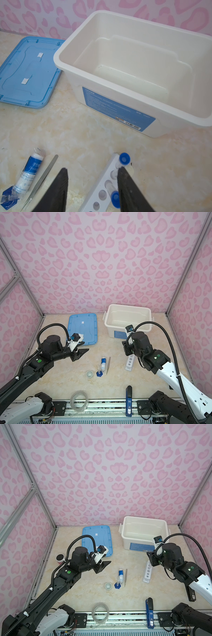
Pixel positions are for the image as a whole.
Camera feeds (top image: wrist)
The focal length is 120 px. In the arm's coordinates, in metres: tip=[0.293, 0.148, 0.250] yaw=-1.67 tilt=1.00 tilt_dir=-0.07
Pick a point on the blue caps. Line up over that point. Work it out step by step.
Blue caps: pixel (124, 158)
Going straight down, the gripper lands at: (95, 178)
Error right in the picture ≈ 0.045 m
Error up in the picture ≈ 0.021 m
Picture right, in the arm's axes = (cos(yaw), sin(yaw)) = (cos(-1.67), sin(-1.67)) = (-0.099, -0.995)
Picture up, in the arm's axes = (-sin(yaw), cos(yaw)) = (0.995, -0.099)
Move = error right × picture right + error up × picture up = 0.045 × (-0.099, -0.995) + 0.021 × (0.995, -0.099) = (0.016, -0.047) m
New position = tip + move = (0.293, 0.148) + (0.016, -0.047) = (0.309, 0.101) m
Distance to move = √(0.016² + (-0.047)²) = 0.050 m
Lined up to begin with (within 0.02 m)? 0.050 ≥ 0.02, so no
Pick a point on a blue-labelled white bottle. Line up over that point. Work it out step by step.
Blue-labelled white bottle: pixel (29, 172)
Going straight down, the gripper lands at: (95, 178)
Error right in the picture ≈ -0.158 m
Error up in the picture ≈ 0.011 m
Picture right, in the arm's axes = (cos(yaw), sin(yaw)) = (cos(-1.67), sin(-1.67)) = (-0.099, -0.995)
Picture up, in the arm's axes = (-sin(yaw), cos(yaw)) = (0.995, -0.099)
Move = error right × picture right + error up × picture up = -0.158 × (-0.099, -0.995) + 0.011 × (0.995, -0.099) = (0.027, 0.156) m
New position = tip + move = (0.293, 0.148) + (0.027, 0.156) = (0.320, 0.304) m
Distance to move = √(0.027² + 0.156²) = 0.158 m
Lined up to begin with (within 0.02 m)? 0.158 ≥ 0.02, so no
